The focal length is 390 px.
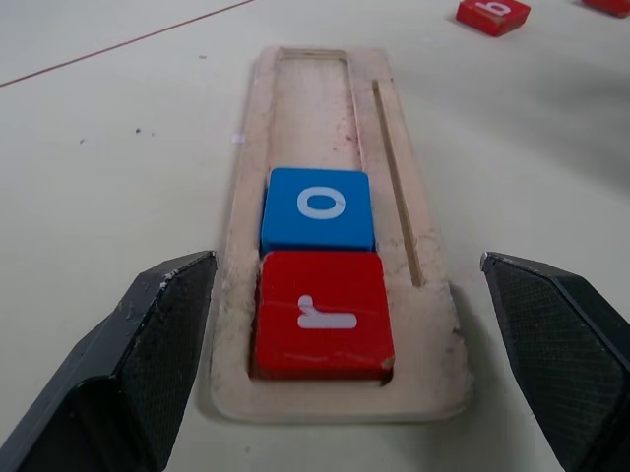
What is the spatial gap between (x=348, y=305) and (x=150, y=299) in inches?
1.85

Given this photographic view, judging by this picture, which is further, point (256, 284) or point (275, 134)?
point (275, 134)

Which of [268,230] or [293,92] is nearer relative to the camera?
[268,230]

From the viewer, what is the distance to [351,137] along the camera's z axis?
5.88 inches

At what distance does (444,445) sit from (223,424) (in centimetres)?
4.9

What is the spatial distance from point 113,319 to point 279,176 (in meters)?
0.073

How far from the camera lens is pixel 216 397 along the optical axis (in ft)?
0.279

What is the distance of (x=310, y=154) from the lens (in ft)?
0.461

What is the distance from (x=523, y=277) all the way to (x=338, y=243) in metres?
0.047

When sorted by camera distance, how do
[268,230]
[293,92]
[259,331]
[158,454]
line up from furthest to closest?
[293,92]
[268,230]
[259,331]
[158,454]

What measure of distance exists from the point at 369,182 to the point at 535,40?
0.548 ft

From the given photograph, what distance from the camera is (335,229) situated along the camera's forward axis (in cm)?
11.3

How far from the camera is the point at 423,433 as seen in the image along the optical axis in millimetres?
87

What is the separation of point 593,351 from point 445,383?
35 millimetres

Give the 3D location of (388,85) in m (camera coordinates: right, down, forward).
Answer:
(0.033, -0.068, 0.171)

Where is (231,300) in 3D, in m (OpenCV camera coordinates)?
(-0.021, 0.016, 0.099)

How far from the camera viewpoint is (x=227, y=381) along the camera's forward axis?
0.087 m

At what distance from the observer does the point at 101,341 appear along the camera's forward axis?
6.1 centimetres

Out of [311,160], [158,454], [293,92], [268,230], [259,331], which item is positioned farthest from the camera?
[293,92]

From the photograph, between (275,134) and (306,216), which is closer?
(306,216)

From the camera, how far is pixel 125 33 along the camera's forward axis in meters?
0.196

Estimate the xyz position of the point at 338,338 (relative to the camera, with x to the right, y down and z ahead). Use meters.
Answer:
(0.006, 0.023, 0.091)

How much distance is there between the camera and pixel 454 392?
8.8 centimetres
